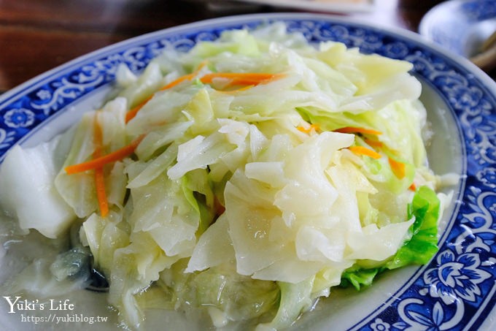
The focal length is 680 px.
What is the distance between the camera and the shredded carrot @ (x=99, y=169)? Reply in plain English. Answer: Relative to the camera, the shredded carrot @ (x=99, y=169) sits at a depth of 31.8 centimeters.
